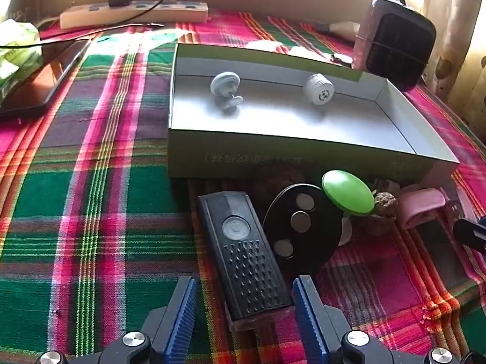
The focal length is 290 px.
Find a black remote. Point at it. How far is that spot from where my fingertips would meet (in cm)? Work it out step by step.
Where the fingertips would meet: pixel (244, 285), depth: about 13.1 cm
Black remote: pixel (244, 252), depth: about 12.2 cm
Ahead = object depth - fingertip depth = 12.2 - 13.1 = -0.9 cm
Right of the fingertips: about 0.0 cm
Down from the fingertips: about -1.7 cm
Total distance = sqrt(ahead^2 + right^2 + down^2) = sqrt((-0.9)^2 + 0.0^2 + (-1.7)^2) = 1.9 cm
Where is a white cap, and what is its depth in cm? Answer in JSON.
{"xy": [319, 89], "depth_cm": 25.0}
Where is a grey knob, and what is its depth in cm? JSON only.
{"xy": [225, 91], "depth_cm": 22.6}
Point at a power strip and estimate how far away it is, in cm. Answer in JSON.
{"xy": [134, 13], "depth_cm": 35.6}
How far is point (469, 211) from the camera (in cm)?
18.3
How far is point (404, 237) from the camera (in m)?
0.179
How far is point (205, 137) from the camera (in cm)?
14.8
